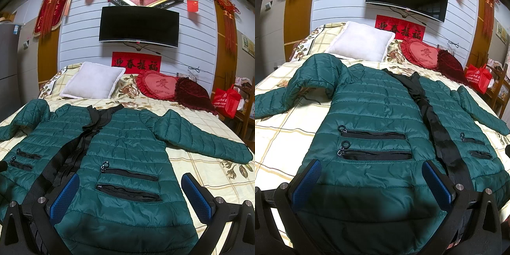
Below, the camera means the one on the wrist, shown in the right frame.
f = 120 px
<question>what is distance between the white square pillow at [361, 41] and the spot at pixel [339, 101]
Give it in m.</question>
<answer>About 0.628 m apart.</answer>
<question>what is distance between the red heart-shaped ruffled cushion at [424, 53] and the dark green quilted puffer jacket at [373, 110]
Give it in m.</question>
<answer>About 1.027 m apart.</answer>
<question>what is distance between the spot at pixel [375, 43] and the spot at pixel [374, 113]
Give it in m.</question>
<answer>About 0.674 m apart.</answer>
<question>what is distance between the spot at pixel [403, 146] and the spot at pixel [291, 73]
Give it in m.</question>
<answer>About 0.534 m apart.</answer>
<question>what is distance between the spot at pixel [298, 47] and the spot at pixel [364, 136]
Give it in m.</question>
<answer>About 0.903 m apart.</answer>
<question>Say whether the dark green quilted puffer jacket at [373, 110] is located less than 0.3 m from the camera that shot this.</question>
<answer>Yes.</answer>
